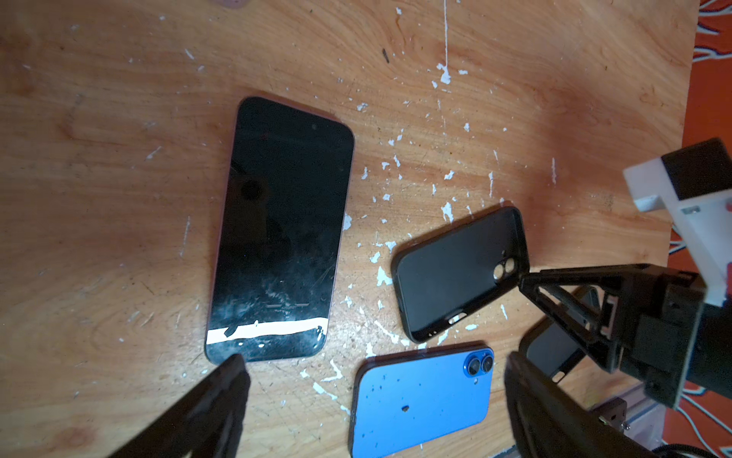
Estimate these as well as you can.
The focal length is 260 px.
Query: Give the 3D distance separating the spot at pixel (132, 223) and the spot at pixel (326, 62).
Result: 14.3 centimeters
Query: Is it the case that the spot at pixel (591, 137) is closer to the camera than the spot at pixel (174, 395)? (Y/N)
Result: N
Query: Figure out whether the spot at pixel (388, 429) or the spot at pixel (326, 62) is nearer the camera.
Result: the spot at pixel (326, 62)
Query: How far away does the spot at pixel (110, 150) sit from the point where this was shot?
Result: 12.7 centimeters
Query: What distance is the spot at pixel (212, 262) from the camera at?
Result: 15.0 centimeters
